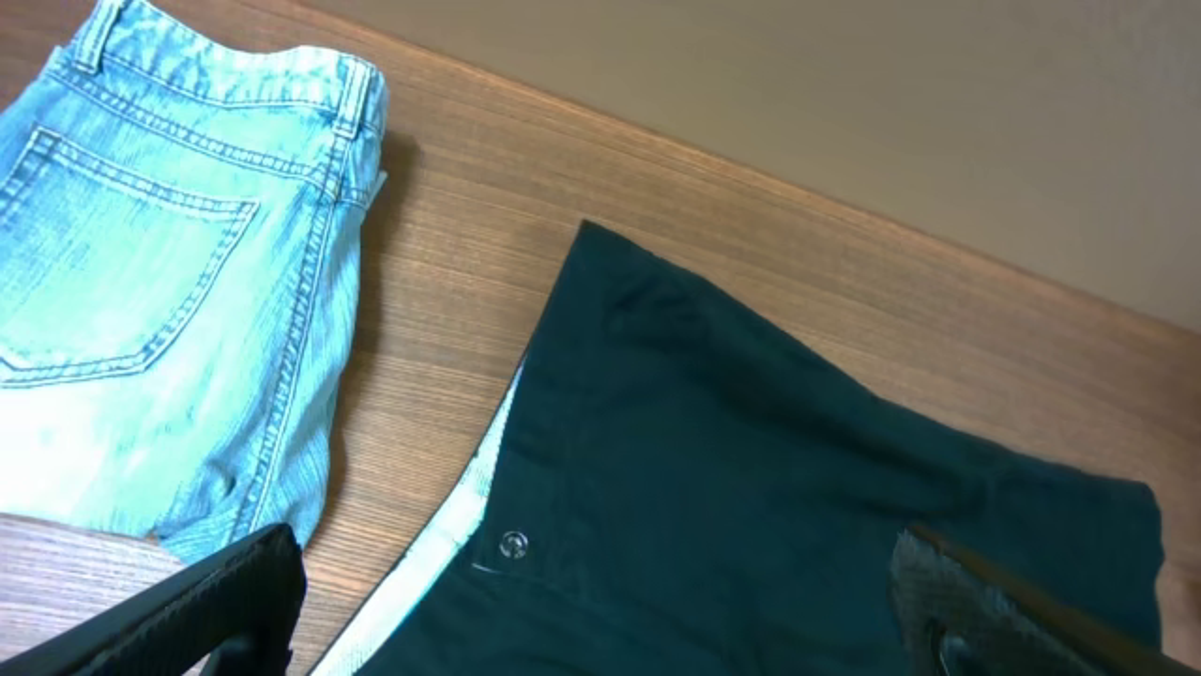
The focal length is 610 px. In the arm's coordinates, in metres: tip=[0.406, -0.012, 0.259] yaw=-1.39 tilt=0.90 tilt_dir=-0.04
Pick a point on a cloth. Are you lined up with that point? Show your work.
Cloth: pixel (190, 149)
Going straight down, the gripper lands at: (464, 592)
Offset right in the picture ~ -0.184 m
Offset up in the picture ~ 0.234 m
Picture right, in the arm's axes = (cos(yaw), sin(yaw)) = (cos(-1.39), sin(-1.39)) = (0.180, -0.984)
Picture up, in the arm's axes = (-sin(yaw), cos(yaw)) = (0.984, 0.180)
Move = offset right * picture right + offset up * picture up = -0.184 * (0.180, -0.984) + 0.234 * (0.984, 0.180) = (0.197, 0.223) m
Target = tip + move = (0.406, -0.012) + (0.197, 0.223) = (0.603, 0.211) m
Distance to move = sqrt(0.197**2 + 0.223**2) = 0.298 m
Lined up (within 0.02 m)? 0.298 >= 0.02, so no
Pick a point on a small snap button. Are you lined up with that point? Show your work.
Small snap button: pixel (515, 543)
Going straight down, the gripper lands at: (464, 592)
Offset right in the picture ~ 0.026 m
Offset up in the picture ~ 0.027 m
Picture right, in the arm's axes = (cos(yaw), sin(yaw)) = (cos(-1.39), sin(-1.39)) = (0.180, -0.984)
Picture up, in the arm's axes = (-sin(yaw), cos(yaw)) = (0.984, 0.180)
Move = offset right * picture right + offset up * picture up = 0.026 * (0.180, -0.984) + 0.027 * (0.984, 0.180) = (0.031, -0.021) m
Target = tip + move = (0.406, -0.012) + (0.031, -0.021) = (0.437, -0.033) m
Distance to move = sqrt(0.031**2 + (-0.021)**2) = 0.037 m
Lined up (within 0.02 m)? 0.037 >= 0.02, so no
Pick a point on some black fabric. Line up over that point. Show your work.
Black fabric: pixel (715, 485)
Going straight down, the gripper lands at: (464, 592)
Offset right in the picture ~ 0.156 m
Offset up in the picture ~ 0.067 m
Picture right, in the arm's axes = (cos(yaw), sin(yaw)) = (cos(-1.39), sin(-1.39)) = (0.180, -0.984)
Picture up, in the arm's axes = (-sin(yaw), cos(yaw)) = (0.984, 0.180)
Move = offset right * picture right + offset up * picture up = 0.156 * (0.180, -0.984) + 0.067 * (0.984, 0.180) = (0.094, -0.141) m
Target = tip + move = (0.406, -0.012) + (0.094, -0.141) = (0.500, -0.153) m
Distance to move = sqrt(0.094**2 + (-0.141)**2) = 0.169 m
Lined up before moving (within 0.02 m)? 0.169 >= 0.02, so no
